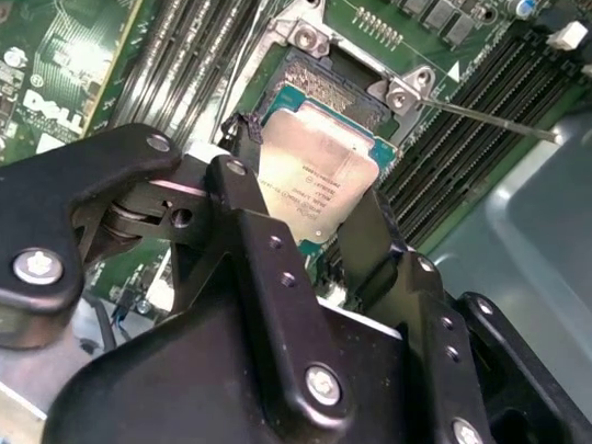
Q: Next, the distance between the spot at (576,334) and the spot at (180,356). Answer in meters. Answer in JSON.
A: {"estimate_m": 0.139}
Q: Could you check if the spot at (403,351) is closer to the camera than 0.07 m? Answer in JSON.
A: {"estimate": false}
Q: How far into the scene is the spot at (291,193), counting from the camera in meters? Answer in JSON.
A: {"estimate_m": 0.155}
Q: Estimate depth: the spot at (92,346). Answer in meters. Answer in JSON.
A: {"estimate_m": 0.279}
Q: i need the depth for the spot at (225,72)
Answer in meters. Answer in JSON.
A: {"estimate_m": 0.177}
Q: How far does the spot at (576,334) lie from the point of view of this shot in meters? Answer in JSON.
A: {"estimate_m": 0.149}
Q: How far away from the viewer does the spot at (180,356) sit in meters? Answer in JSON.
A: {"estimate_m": 0.065}
